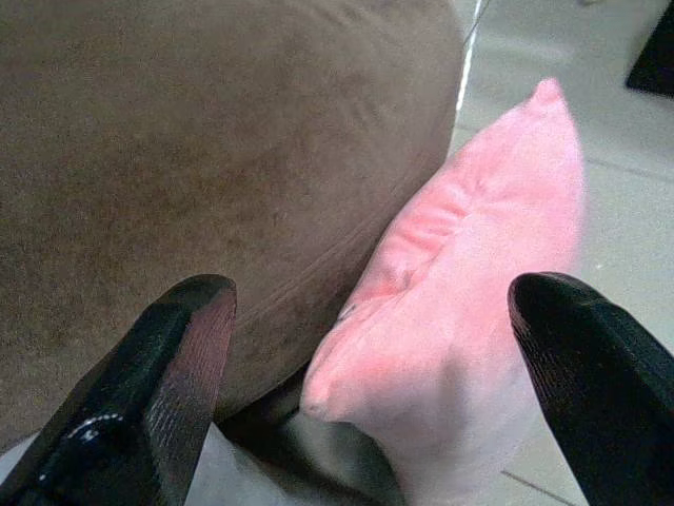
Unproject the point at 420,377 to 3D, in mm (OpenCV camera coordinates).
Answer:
(41, 63, 216)

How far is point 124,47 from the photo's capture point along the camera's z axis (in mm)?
298

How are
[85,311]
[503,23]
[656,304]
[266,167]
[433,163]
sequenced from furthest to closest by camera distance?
[503,23]
[656,304]
[433,163]
[266,167]
[85,311]

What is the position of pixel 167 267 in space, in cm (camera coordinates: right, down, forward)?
(-8.9, 0.7, 22.4)

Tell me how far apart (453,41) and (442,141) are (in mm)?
100

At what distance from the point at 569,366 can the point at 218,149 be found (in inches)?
8.74

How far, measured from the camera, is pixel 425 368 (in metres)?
0.217

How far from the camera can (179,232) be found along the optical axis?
0.231m

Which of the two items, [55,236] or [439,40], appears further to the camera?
[439,40]

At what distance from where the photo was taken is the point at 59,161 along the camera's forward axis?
242 millimetres

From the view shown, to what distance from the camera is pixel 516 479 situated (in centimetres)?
48.3

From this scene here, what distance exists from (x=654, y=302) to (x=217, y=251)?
0.606m

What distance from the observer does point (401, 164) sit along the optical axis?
0.281 meters

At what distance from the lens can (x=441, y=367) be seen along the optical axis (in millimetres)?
219

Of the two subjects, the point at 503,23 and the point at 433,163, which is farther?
the point at 503,23

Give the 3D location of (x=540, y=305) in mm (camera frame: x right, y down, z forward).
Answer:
(42, 11, 90)

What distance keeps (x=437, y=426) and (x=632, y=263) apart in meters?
0.529

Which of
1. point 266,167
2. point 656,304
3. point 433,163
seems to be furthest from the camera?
point 656,304

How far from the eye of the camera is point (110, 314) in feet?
0.695

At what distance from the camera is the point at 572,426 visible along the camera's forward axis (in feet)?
0.255

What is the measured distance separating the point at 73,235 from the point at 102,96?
101 mm

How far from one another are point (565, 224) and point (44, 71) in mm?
352

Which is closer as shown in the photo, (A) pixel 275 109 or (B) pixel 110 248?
(B) pixel 110 248
